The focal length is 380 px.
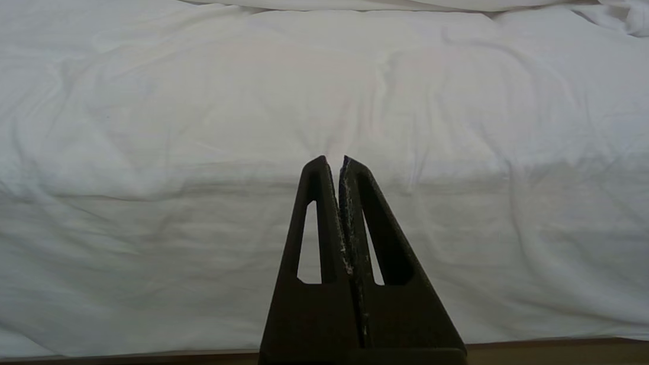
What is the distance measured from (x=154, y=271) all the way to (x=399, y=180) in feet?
0.78

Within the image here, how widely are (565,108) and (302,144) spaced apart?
0.721 ft

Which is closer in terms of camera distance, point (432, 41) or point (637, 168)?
point (637, 168)

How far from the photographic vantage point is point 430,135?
1.020ft

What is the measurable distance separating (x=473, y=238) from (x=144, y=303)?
320 mm

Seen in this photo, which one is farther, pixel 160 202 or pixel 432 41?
pixel 432 41

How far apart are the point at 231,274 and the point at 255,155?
123mm

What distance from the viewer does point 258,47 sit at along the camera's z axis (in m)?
0.39

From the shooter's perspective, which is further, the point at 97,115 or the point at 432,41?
the point at 432,41

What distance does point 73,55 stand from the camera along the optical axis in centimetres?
37.6

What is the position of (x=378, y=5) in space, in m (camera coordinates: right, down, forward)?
(0.062, -0.207, 0.454)

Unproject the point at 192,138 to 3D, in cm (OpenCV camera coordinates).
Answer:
(-10.7, -3.5, 30.5)

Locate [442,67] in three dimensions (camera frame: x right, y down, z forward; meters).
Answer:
(0.109, -0.106, 0.359)

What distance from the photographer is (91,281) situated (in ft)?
1.16

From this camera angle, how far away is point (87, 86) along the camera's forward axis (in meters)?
0.33

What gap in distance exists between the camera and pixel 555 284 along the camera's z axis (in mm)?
361

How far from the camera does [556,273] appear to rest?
0.35m

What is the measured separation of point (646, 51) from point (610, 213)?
0.593 feet

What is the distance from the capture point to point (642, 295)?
381 millimetres

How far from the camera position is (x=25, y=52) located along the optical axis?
38.3 cm

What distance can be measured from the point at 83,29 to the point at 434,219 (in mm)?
431
